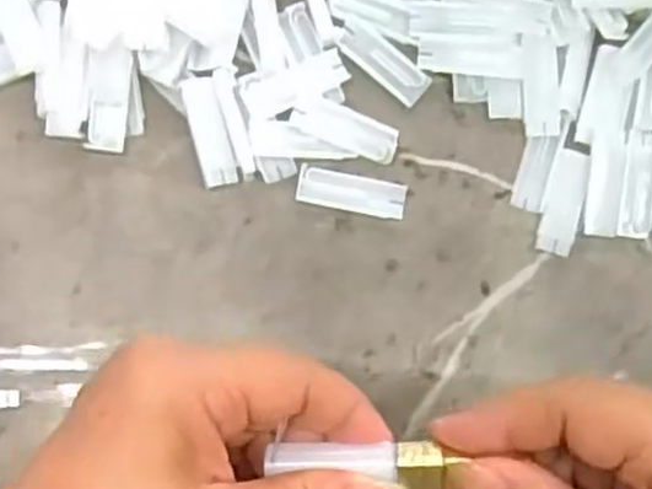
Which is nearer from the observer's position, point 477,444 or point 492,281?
point 477,444

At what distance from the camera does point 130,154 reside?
354mm

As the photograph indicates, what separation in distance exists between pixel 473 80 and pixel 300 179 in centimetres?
8.0

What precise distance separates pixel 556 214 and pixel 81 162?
0.609 ft

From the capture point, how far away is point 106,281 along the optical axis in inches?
13.59

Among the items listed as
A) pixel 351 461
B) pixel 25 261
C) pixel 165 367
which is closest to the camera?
pixel 165 367

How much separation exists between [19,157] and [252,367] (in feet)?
0.539

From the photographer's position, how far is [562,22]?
35.7 cm

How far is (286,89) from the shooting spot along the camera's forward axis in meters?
0.352

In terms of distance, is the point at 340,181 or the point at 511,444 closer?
the point at 511,444

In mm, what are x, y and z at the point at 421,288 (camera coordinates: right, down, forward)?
(37, 17, 348)

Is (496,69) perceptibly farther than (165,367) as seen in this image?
Yes

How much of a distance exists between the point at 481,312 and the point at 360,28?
122 mm

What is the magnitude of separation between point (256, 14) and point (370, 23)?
1.80 inches

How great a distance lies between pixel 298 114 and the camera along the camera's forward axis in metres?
0.350

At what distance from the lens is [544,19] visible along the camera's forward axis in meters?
0.358

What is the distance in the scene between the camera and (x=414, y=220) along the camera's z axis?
353 mm

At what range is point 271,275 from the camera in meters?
0.347

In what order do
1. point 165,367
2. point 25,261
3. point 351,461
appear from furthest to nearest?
point 25,261
point 351,461
point 165,367

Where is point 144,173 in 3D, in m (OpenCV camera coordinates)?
(-0.071, -0.027, 0.354)

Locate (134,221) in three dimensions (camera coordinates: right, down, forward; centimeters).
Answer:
(-7.4, -0.9, 35.0)

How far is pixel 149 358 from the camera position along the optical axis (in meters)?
0.229

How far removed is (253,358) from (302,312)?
10.4cm
